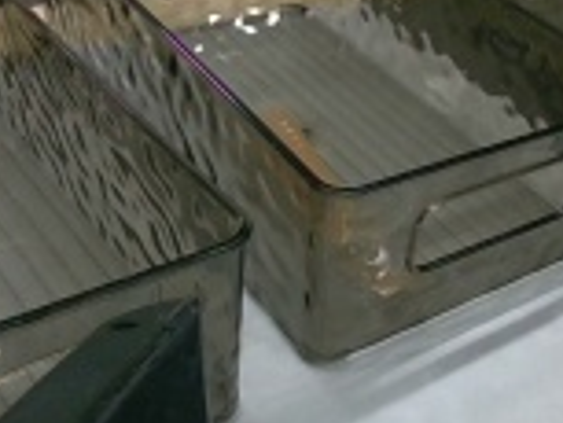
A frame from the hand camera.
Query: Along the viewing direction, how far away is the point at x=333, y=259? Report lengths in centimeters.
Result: I'd say 24.7 cm.
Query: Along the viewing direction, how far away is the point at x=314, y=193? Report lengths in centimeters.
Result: I'd say 23.6 cm.
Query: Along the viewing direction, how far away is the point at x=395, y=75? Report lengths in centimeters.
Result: I'd say 43.7 cm.
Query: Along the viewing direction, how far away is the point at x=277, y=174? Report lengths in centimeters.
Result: I'd say 25.2 cm.
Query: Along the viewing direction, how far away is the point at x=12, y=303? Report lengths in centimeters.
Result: I'd say 29.5 cm.
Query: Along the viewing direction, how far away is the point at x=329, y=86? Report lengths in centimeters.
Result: I'd say 42.9 cm.
